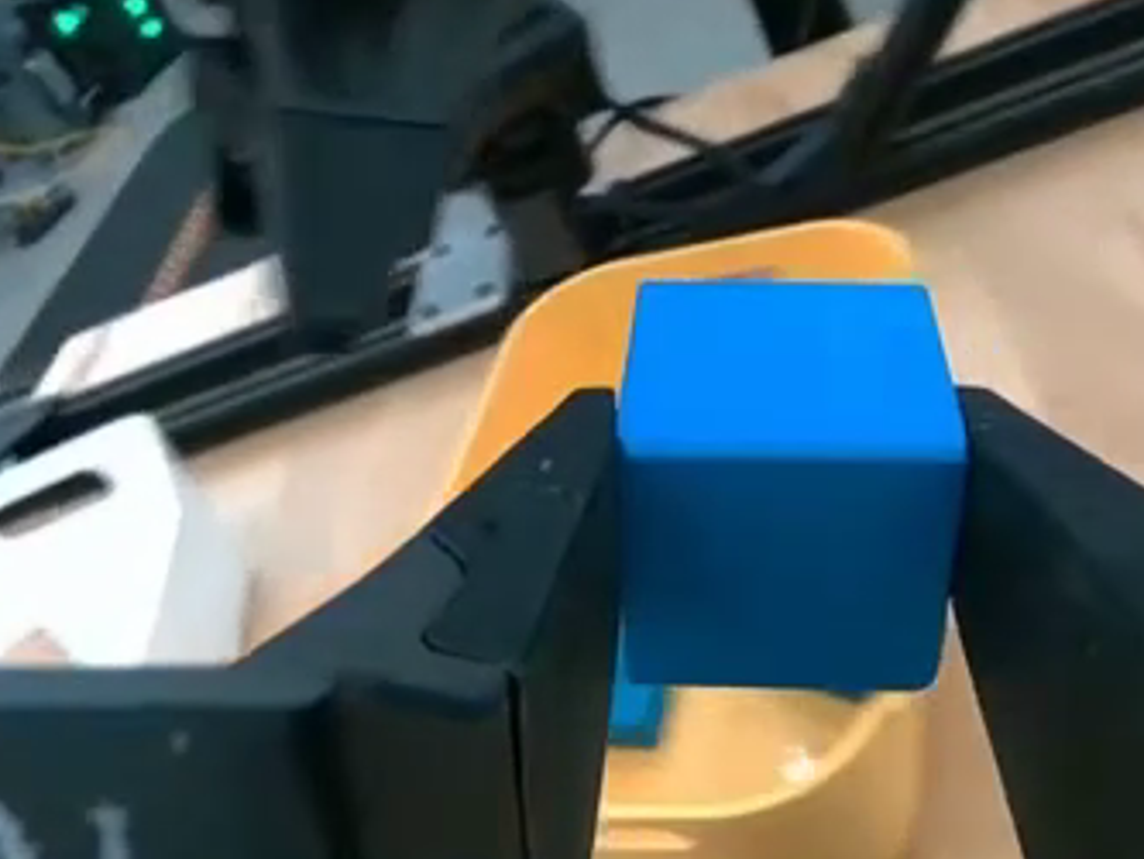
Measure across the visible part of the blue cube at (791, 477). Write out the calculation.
True size ≈ 4.0 cm
Edges: (791, 280), (791, 685)
Apparent size = 685 − 280 = 405 px
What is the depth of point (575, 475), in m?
0.09
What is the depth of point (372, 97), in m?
0.19
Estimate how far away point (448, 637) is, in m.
0.06
